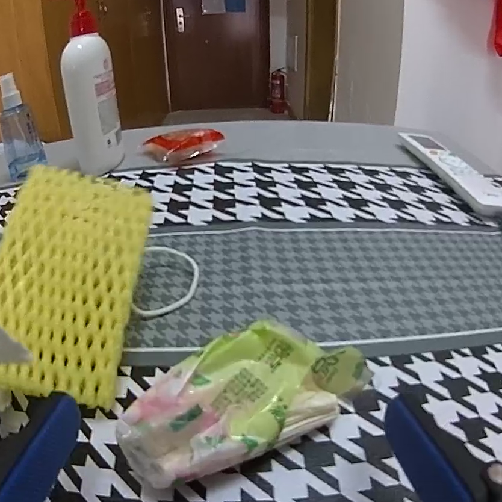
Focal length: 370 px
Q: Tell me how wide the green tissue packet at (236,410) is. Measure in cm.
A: 4.4 centimeters
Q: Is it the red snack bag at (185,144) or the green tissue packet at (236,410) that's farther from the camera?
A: The red snack bag
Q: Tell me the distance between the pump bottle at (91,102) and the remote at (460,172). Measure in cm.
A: 36.1 centimeters
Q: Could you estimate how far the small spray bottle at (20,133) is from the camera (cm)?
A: 34.0 centimeters
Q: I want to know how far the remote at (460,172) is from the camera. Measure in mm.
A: 297 millimeters
